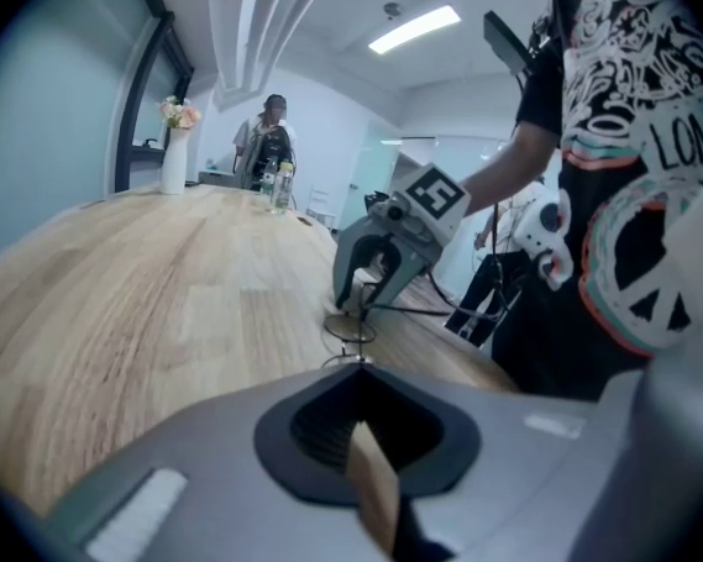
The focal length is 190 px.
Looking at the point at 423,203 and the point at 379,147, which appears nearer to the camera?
the point at 423,203

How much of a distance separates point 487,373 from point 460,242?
2.92 meters

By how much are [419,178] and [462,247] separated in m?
2.88

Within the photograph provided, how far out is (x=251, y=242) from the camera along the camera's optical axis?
323 millimetres

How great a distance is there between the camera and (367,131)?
10.260ft

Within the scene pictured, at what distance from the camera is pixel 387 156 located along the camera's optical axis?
360.0 centimetres

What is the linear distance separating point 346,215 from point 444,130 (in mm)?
2601

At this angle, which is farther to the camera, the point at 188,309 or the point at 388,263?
the point at 388,263

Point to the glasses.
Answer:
[352,329]

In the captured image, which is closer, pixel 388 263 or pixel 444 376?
pixel 444 376

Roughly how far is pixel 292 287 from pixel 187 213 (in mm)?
401

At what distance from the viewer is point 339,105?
2620 millimetres

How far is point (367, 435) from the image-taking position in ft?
0.35

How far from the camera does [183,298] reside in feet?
0.50

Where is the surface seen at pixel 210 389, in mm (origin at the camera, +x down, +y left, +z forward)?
(71, 92, 96)

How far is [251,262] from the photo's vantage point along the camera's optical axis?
0.845ft

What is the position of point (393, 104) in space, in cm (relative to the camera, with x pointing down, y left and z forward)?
(-382.9, -88.6, 303.1)

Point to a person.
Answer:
(266, 136)

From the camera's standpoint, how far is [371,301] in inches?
7.49
